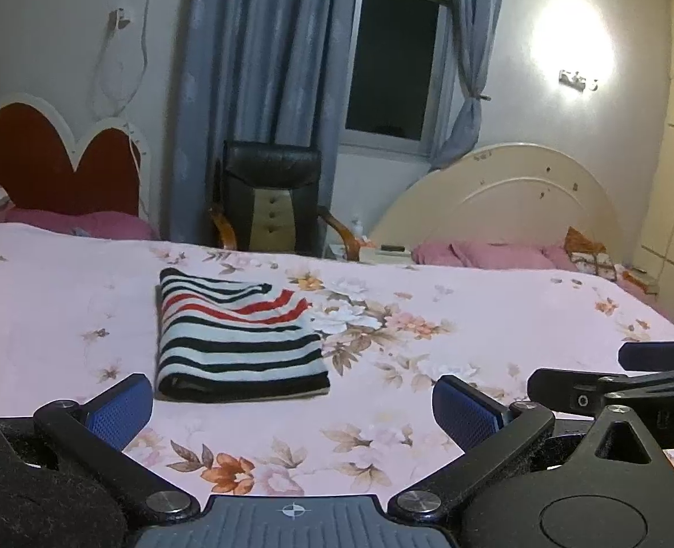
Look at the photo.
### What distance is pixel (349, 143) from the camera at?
The camera is 2.21 m from pixel (349, 143).

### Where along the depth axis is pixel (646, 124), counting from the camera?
Pixel (646, 124) sits about 2.43 m away.

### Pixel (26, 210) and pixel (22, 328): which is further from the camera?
Looks like pixel (26, 210).

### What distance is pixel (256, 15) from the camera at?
The depth is 1.69 m.

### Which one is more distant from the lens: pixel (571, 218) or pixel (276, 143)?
The farther one is pixel (571, 218).

